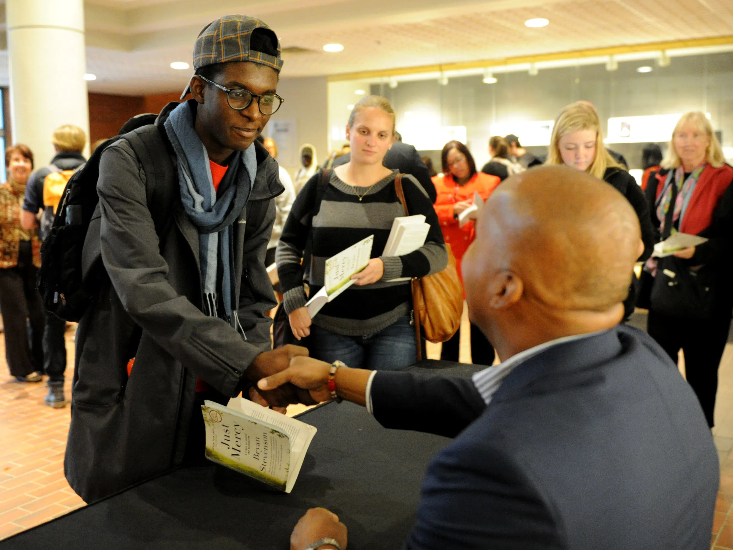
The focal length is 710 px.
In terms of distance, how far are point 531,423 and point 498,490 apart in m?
0.09

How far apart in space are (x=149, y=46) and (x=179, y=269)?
10882mm

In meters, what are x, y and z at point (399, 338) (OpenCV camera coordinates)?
(0.13, 0.26, 2.92)

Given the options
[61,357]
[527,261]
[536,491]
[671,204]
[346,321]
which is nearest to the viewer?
[536,491]

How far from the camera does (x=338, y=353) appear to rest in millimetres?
2891

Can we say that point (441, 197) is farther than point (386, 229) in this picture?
Yes

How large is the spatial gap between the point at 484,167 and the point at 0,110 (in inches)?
566

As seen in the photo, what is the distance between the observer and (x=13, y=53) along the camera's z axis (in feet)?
22.3

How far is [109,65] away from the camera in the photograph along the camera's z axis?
13.5 metres

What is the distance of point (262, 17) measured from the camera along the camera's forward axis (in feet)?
33.3

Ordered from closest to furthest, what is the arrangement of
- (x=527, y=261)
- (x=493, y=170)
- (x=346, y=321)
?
(x=527, y=261)
(x=346, y=321)
(x=493, y=170)

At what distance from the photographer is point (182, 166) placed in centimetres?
172

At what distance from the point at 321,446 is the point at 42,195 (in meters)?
4.17

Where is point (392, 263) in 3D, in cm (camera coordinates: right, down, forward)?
(10, -4, 282)

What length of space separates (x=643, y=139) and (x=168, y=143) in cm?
1161

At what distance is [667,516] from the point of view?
0.93 metres

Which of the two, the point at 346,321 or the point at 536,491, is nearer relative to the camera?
the point at 536,491

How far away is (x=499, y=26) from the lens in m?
9.82

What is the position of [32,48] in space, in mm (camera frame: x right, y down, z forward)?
(-3149, -2137, 6752)

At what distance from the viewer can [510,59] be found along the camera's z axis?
12.6 m

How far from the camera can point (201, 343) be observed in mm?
1563

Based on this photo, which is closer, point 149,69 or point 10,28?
point 10,28

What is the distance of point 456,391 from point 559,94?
39.3 feet
